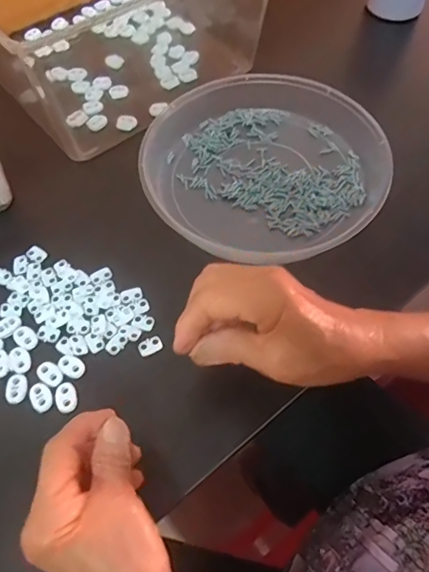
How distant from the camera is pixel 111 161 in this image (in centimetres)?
47.7

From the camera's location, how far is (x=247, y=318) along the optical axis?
10.28 inches

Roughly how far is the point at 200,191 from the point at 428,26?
19.80 inches

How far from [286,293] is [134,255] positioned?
19.9 cm

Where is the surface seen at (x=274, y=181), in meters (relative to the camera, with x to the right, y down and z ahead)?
(0.060, -0.105, 0.456)

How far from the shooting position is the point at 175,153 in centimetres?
48.0

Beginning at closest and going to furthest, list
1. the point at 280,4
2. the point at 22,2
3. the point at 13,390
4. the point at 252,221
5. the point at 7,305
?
the point at 13,390, the point at 7,305, the point at 252,221, the point at 22,2, the point at 280,4

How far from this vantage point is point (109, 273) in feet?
1.333

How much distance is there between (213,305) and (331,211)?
0.222 metres

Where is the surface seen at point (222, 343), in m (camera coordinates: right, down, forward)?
(0.005, 0.036, 0.282)

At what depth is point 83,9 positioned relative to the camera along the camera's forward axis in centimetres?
62.7

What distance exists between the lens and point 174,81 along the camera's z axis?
543mm

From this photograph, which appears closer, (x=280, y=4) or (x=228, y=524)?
(x=280, y=4)

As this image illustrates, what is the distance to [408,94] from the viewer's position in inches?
30.17

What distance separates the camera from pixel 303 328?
25.8 centimetres

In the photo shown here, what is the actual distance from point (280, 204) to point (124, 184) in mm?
157

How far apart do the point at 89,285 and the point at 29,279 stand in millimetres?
56

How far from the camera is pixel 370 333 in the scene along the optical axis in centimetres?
27.8

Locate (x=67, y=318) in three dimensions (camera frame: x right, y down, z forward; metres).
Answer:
(-0.125, 0.027, 0.382)

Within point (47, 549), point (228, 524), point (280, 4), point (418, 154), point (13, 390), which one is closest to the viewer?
point (47, 549)

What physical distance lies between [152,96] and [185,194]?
6.31 inches

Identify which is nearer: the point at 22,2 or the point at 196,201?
the point at 196,201
